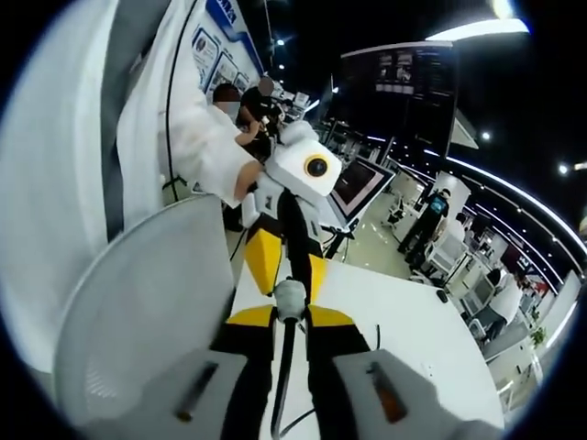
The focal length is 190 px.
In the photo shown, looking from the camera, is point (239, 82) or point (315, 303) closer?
point (315, 303)

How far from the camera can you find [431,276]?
8.033 feet

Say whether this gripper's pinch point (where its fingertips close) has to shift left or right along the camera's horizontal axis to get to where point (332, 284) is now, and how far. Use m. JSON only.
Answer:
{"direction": "right", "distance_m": 0.121}

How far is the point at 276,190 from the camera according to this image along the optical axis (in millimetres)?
212

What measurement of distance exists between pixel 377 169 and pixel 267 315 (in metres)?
0.660

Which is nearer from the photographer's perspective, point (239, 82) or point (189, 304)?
point (189, 304)

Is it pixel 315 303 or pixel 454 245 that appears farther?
pixel 454 245

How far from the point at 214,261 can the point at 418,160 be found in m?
6.128

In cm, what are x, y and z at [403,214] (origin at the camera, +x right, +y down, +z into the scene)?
(253.2, -12.5, 396.8)

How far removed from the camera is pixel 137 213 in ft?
0.589

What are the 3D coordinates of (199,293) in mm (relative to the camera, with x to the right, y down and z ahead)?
(-163, 128, 290)

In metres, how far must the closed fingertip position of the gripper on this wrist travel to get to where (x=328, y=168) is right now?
0.147

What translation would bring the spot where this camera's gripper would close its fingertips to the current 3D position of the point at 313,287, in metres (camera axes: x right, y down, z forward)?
(0.012, -0.008, 0.024)

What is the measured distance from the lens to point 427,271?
246.1 cm

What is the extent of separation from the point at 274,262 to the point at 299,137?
135 mm

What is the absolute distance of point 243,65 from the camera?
2.306m

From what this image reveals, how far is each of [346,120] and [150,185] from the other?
2.604 ft

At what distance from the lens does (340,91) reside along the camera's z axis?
2.401 ft

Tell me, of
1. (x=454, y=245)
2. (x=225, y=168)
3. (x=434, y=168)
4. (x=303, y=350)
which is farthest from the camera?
(x=434, y=168)

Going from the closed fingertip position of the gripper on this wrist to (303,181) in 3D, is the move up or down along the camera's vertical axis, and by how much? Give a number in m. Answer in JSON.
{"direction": "up", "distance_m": 0.105}

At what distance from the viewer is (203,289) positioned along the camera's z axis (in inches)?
11.88

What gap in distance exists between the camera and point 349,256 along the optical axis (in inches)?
99.10

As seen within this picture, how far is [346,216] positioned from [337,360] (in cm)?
61.1

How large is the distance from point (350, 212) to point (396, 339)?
1.483 feet

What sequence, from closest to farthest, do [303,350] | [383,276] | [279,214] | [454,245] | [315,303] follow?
[279,214] < [303,350] < [315,303] < [383,276] < [454,245]

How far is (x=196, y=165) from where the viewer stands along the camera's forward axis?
0.252 metres

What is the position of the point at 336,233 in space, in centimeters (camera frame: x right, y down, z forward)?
(13.6, 4.2, 61.0)
